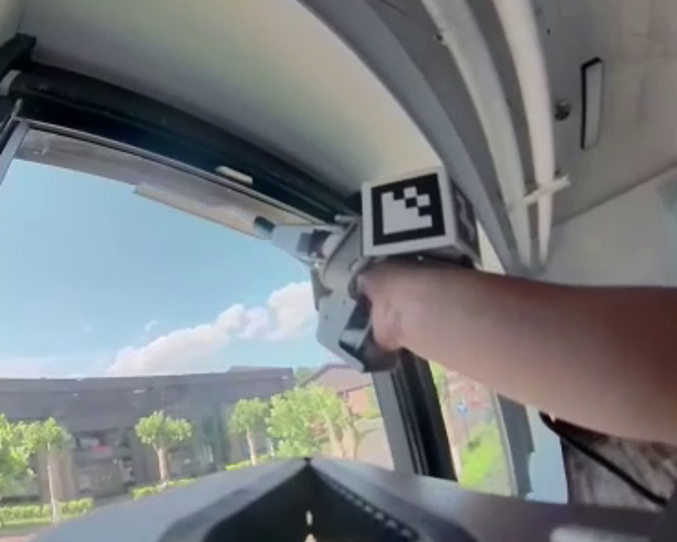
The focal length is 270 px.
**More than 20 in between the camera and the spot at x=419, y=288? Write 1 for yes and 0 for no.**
0

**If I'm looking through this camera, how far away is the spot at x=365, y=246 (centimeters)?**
20.6

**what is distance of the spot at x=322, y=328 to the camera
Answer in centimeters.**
23.7

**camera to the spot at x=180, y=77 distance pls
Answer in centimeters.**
42.6

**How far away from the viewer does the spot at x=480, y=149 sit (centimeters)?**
115.6

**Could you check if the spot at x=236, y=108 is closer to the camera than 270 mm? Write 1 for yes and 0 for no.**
0

